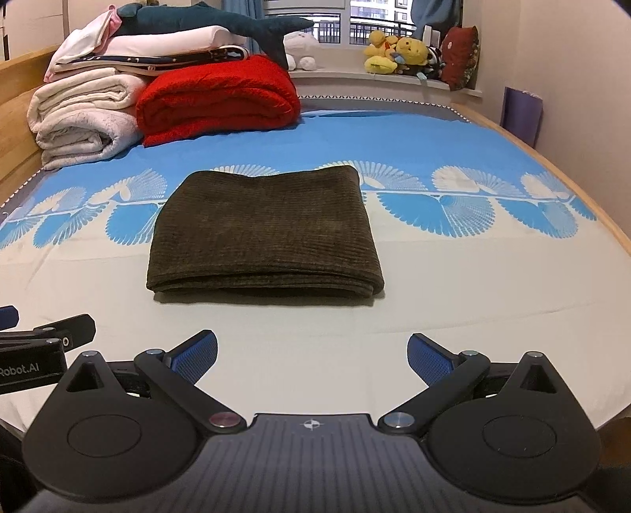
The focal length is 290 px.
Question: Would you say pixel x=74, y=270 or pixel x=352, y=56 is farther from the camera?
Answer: pixel x=352, y=56

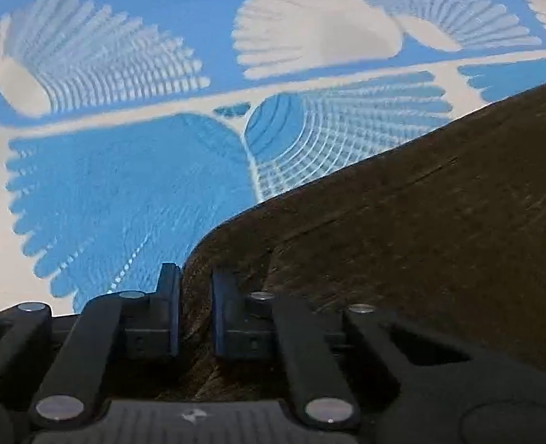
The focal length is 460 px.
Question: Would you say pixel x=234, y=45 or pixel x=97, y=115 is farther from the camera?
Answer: pixel x=234, y=45

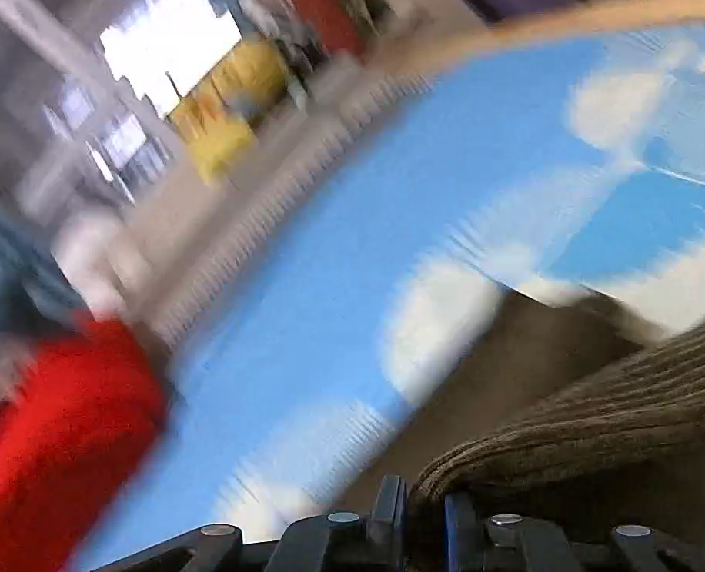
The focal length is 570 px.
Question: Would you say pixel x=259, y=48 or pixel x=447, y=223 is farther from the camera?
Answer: pixel x=259, y=48

